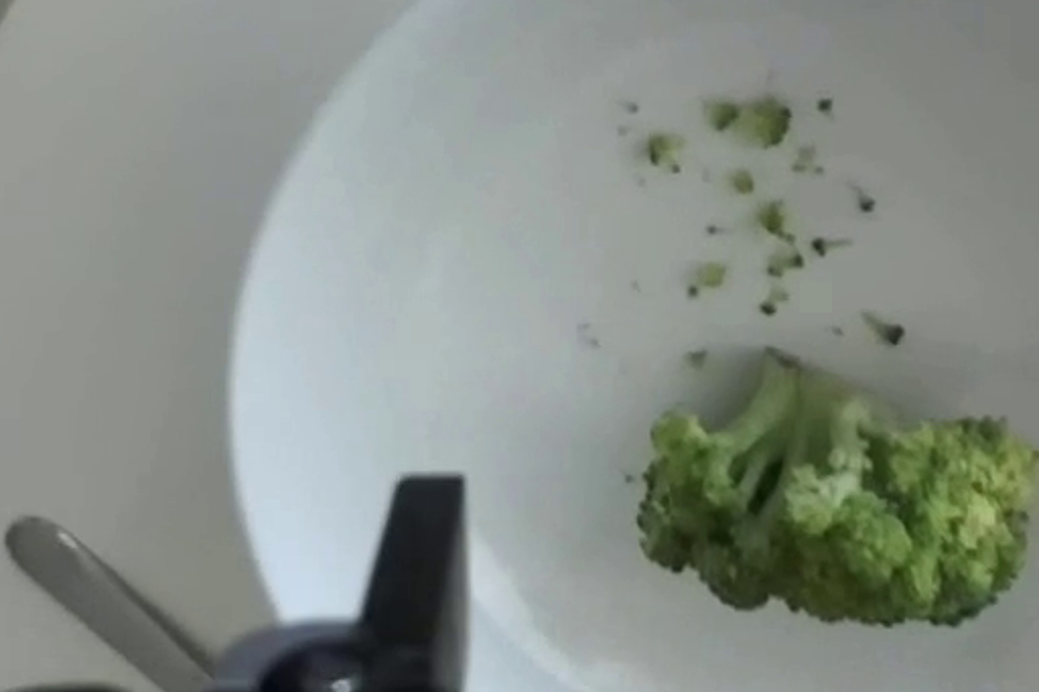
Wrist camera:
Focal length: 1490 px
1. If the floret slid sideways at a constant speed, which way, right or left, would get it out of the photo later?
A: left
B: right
A
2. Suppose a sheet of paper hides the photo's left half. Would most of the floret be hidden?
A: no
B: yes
A
